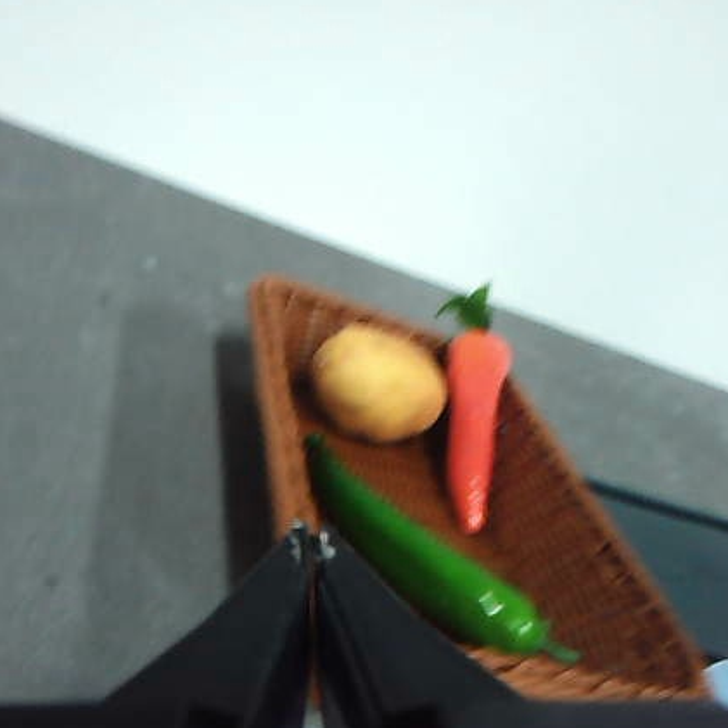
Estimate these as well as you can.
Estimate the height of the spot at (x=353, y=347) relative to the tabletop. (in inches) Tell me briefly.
Its height is 2.5 in.
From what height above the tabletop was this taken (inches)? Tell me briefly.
It's 9.2 in up.
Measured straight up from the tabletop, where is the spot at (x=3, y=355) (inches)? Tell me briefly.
It's 0.0 in up.
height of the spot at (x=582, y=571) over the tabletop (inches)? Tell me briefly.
Its height is 1.6 in.
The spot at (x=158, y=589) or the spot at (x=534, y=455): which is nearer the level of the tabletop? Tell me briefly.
It's the spot at (x=158, y=589).
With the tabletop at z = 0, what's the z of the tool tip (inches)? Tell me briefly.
The tips are 6.0 in up.
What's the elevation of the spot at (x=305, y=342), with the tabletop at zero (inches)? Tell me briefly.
Its height is 1.4 in.
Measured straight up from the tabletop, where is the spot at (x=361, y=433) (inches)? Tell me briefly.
Its height is 0.9 in.
